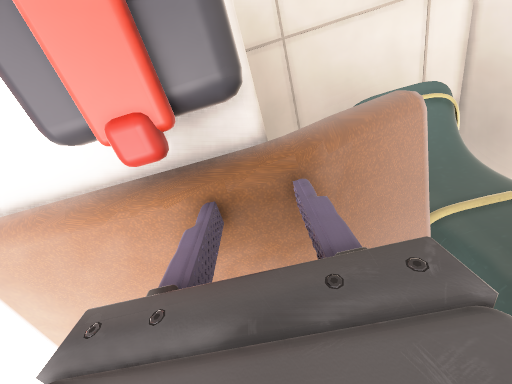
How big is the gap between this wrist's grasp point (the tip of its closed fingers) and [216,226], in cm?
3.3

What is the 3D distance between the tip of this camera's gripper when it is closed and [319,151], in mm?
61

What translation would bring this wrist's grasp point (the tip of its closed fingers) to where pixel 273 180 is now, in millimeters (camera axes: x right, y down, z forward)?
(12, -16, -3)

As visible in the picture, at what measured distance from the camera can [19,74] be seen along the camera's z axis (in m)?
0.108

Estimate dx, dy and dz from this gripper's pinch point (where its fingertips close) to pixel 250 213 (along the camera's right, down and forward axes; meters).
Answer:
(-0.005, 0.008, 0.006)

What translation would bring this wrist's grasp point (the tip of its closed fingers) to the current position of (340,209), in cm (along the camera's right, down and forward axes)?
(7.1, 0.7, 2.7)

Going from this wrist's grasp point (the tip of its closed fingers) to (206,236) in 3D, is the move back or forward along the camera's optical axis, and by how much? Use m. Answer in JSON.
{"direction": "back", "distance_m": 0.036}

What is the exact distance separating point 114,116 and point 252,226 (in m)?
0.110

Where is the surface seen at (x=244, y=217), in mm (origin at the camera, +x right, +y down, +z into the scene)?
(-9, 19, 159)

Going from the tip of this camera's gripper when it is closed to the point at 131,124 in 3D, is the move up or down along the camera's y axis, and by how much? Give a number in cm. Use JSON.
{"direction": "up", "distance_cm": 4.2}

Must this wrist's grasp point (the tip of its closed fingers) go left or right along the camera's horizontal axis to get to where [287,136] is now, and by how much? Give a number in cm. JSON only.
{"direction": "right", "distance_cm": 2.3}

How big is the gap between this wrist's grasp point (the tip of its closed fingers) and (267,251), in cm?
4.8

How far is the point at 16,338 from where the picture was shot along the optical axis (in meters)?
0.293

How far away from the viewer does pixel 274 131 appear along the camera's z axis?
2.952 feet

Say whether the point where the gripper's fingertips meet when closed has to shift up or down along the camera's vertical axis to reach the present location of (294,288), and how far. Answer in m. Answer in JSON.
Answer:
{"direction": "down", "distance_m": 0.018}

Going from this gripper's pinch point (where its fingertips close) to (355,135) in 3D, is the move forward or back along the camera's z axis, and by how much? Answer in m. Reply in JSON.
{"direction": "forward", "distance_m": 0.019}

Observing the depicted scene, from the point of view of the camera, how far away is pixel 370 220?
0.655 ft

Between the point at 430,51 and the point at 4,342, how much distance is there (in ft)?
4.360

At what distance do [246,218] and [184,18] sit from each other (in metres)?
0.121

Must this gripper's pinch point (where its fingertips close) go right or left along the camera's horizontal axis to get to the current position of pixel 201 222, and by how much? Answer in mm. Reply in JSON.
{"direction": "left", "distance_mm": 34}
